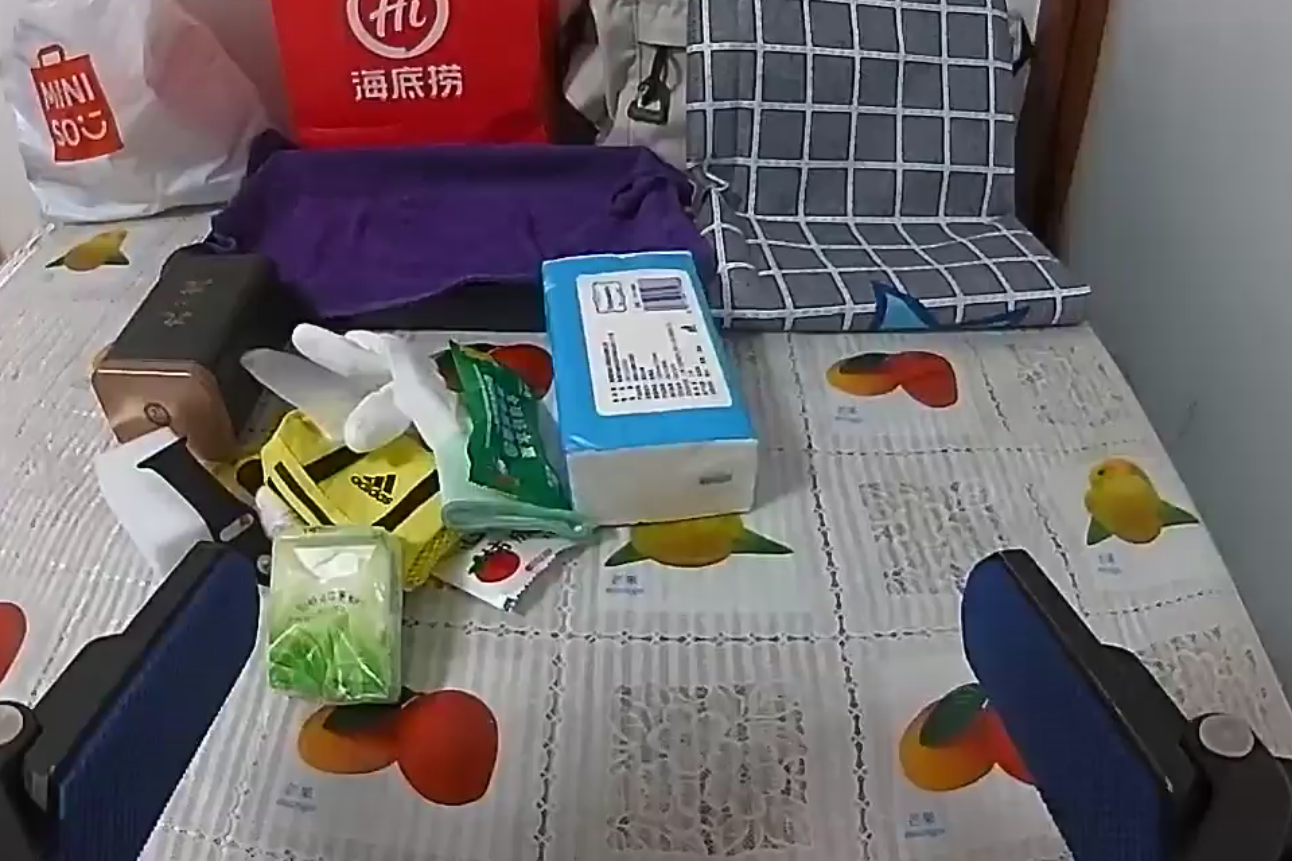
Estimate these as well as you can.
Given the blue tissue pack and the white plastic bag at (135, 112), the object that is smaller in reality is the blue tissue pack.
to get centred horizontally in the frame, the white plastic bag at (135, 112) needs to go right.
Along the image's vertical axis, the white plastic bag at (135, 112) is displaced from the blue tissue pack in this direction: up.
the depth move for the blue tissue pack to reach the white plastic bag at (135, 112), relative to the camera, is farther
Carrying the white plastic bag at (135, 112) to the blue tissue pack means a horizontal move to the right in the frame.
